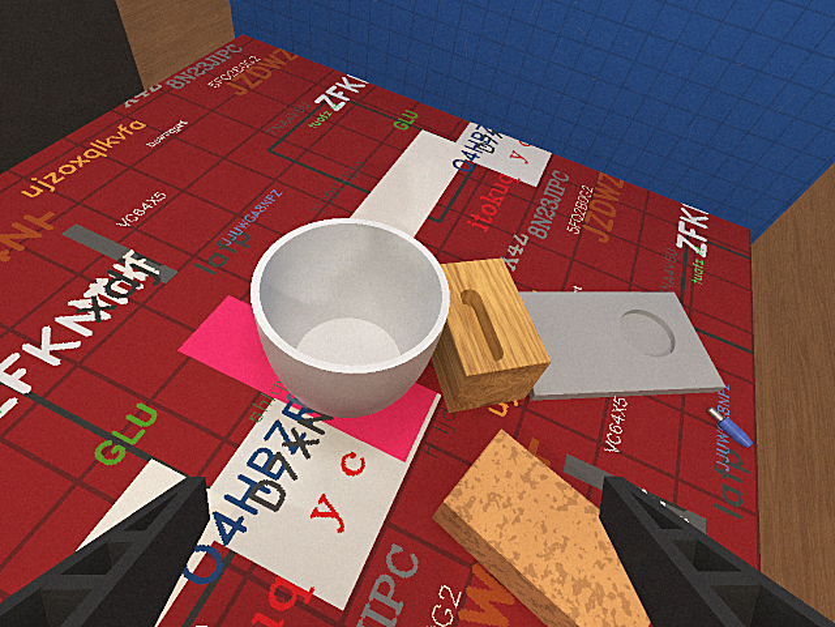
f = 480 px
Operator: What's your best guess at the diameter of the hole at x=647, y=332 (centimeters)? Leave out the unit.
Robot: 4.4
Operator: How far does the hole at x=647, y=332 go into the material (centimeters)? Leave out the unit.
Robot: 0.5
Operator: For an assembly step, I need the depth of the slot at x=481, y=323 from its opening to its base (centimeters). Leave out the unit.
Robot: 1.6
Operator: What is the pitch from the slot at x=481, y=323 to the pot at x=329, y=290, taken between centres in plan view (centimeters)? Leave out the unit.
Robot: 8.0
